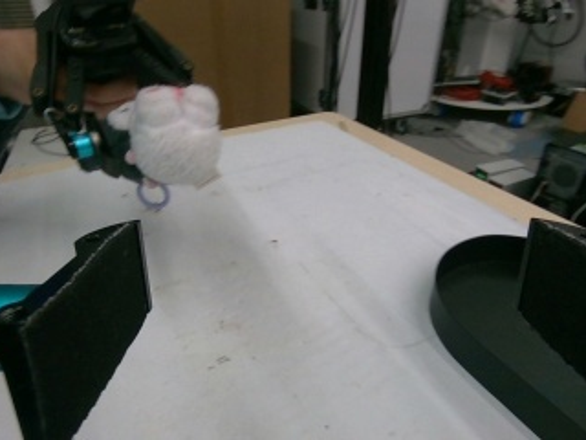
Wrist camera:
If the robot picked up the toy, it would carry it to the black tray @ <486, 321> by moving it to the right in the frame.
The answer for where the black tray @ <486, 321> is vertically in the image relative to the toy is down.
the depth move for the toy to reach the black tray @ <486, 321>, relative to the camera, is farther
